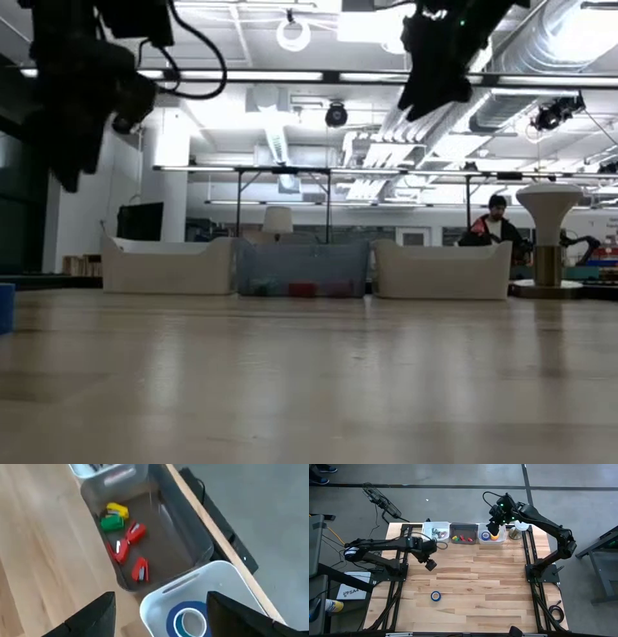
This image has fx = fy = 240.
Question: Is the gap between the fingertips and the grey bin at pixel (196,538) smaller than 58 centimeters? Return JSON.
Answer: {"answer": true}

